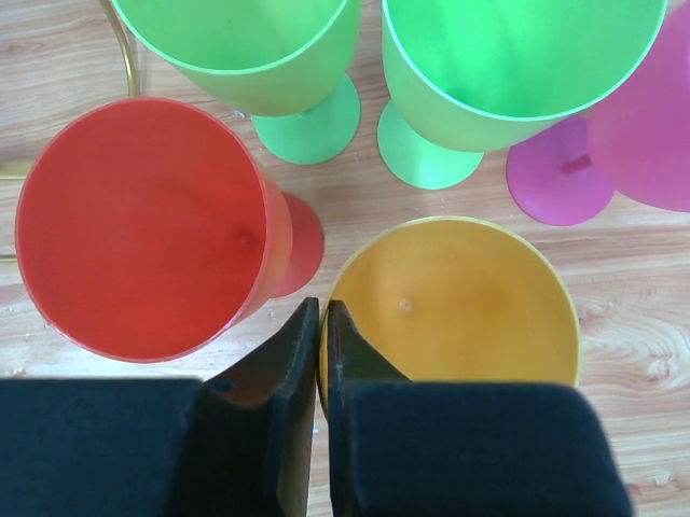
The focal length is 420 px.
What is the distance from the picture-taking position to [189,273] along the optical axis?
202mm

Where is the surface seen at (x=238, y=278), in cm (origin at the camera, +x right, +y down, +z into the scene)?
(-5.3, 1.2, 21.6)

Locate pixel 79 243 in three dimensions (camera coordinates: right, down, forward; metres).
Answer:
(-0.095, -0.004, 0.151)

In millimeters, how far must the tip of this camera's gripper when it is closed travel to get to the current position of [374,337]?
54

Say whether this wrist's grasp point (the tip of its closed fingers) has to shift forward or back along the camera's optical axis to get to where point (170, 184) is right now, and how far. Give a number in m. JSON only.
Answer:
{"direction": "forward", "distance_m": 0.035}

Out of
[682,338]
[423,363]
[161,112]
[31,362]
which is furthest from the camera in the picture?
[31,362]

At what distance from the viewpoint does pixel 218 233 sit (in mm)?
225

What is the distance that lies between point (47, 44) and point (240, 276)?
9.53 inches

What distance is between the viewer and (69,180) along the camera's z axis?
0.14m

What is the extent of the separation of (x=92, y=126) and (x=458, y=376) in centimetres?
16.8

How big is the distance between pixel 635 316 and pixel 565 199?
93mm

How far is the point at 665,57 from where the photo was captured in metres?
0.13

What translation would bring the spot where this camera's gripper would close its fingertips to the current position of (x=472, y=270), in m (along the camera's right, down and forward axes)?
(0.063, -0.013, 0.031)

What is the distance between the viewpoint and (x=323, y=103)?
0.29m

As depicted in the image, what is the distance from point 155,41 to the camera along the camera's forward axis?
13.9 centimetres

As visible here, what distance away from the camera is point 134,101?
12.8cm

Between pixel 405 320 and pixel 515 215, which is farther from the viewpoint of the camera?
pixel 515 215

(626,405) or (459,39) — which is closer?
(459,39)

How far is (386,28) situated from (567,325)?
0.12 meters

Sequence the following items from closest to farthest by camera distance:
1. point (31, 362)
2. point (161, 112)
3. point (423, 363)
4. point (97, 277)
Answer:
1. point (161, 112)
2. point (97, 277)
3. point (423, 363)
4. point (31, 362)

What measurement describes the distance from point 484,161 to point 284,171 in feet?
0.45

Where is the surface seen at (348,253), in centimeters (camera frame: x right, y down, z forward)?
(0.5, -0.2, 29.1)

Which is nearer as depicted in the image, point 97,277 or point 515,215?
point 97,277

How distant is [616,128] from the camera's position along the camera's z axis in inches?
6.34

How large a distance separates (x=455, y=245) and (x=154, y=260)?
0.13 meters

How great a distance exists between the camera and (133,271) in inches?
6.79

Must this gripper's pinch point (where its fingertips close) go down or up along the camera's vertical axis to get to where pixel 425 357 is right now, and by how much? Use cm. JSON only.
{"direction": "down", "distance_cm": 2.7}
